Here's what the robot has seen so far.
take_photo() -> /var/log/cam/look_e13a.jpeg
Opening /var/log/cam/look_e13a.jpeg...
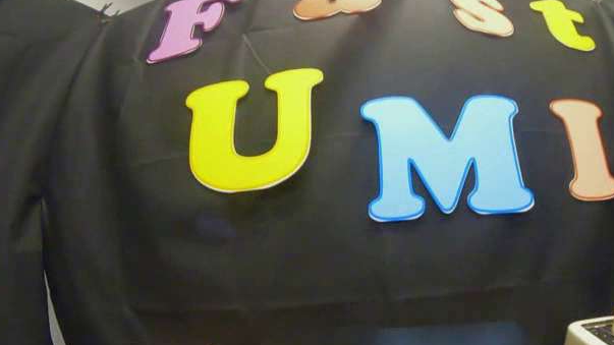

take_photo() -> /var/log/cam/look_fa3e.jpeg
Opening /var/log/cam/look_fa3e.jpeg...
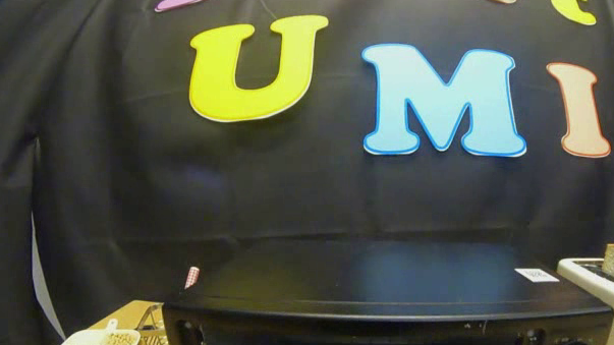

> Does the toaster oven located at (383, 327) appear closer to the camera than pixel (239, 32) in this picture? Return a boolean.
True
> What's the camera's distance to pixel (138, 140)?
72.3 centimetres
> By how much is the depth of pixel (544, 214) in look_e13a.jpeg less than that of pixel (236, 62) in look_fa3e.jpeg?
15.8 centimetres
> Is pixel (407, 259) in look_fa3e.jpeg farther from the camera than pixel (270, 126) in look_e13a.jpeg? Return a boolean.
False
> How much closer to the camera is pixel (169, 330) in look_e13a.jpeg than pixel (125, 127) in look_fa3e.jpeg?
10.2 centimetres
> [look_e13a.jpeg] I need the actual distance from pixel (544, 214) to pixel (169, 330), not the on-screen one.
87.9 centimetres
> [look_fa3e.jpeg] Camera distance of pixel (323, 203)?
64.9 centimetres
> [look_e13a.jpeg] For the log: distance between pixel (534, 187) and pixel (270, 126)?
58.3 centimetres
